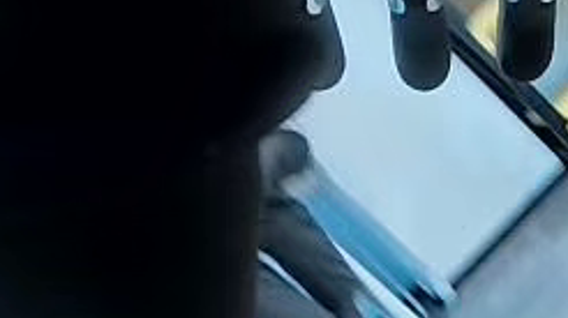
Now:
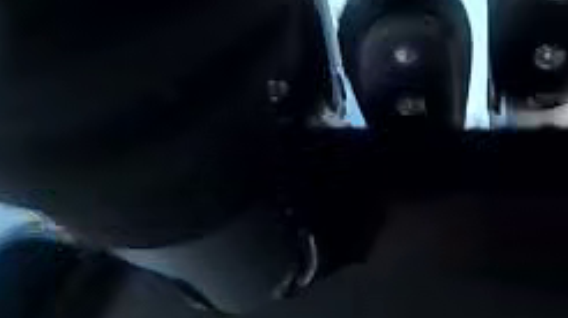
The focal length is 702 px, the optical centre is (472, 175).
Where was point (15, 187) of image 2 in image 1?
on the gripper
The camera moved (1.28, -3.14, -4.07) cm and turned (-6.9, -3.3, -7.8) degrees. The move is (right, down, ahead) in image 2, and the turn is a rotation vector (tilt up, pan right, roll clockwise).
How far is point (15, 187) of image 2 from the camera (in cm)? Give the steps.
Same point in image 1: it moves with the camera, so can't triangulate
Depth: about 7.1 cm
